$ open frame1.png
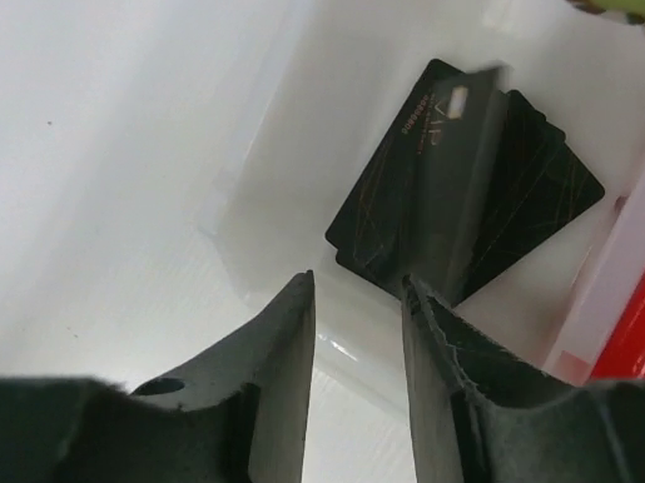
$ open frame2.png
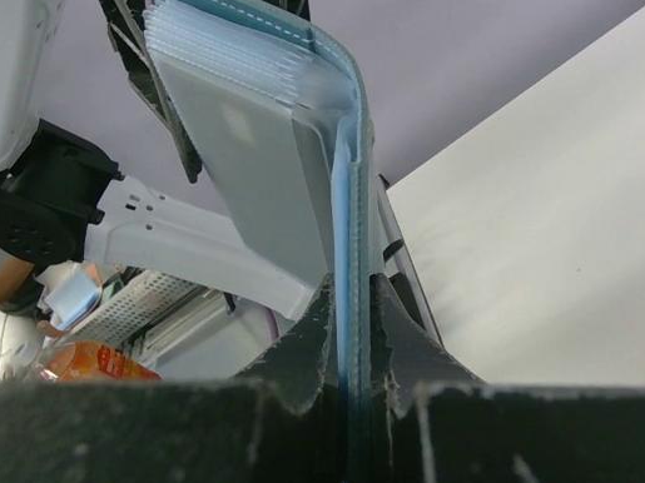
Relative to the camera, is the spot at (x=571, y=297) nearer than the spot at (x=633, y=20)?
Yes

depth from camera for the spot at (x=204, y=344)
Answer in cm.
Approximately 84.2 centimeters

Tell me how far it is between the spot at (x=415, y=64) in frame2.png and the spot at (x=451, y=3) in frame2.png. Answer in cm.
Approximately 8.8 centimeters

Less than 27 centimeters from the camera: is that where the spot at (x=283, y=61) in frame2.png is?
Yes

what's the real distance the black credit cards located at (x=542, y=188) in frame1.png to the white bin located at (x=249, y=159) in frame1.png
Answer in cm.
Approximately 10.8 centimeters

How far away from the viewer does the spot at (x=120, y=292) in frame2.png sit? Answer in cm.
Approximately 93.6 centimeters

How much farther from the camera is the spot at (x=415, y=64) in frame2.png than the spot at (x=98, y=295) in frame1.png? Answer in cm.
40.3 centimeters

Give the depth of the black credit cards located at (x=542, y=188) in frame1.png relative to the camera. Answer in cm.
Approximately 19.5 centimeters

